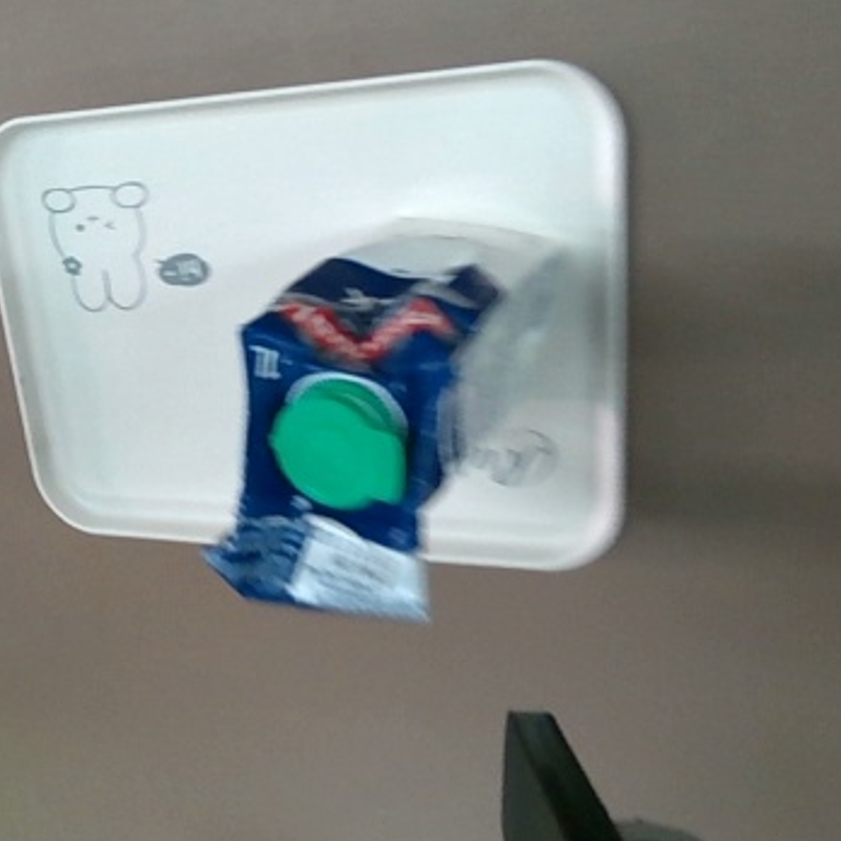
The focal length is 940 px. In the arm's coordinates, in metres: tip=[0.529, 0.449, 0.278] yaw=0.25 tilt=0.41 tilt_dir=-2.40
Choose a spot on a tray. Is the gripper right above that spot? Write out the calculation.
Tray: at (225, 223)
Going straight down, the gripper lands at: (394, 505)
Gap right in the picture ≈ -0.130 m
Gap up in the picture ≈ 0.050 m
Picture right, in the arm's axes = (cos(yaw), sin(yaw)) = (cos(0.25), sin(0.25)) = (0.969, 0.247)
Picture up, in the arm's axes = (-sin(yaw), cos(yaw)) = (-0.247, 0.969)
Move = gap right · picture right + gap up · picture up = -0.130 · (0.969, 0.247) + 0.050 · (-0.247, 0.969) = (-0.138, 0.016) m
Goal = tip + move = (0.529, 0.449) + (-0.138, 0.016) = (0.391, 0.465) m
Distance to move = √((-0.138)² + 0.016²) = 0.139 m
Lined up (within 0.02 m)? 0.139 ≥ 0.02, so no
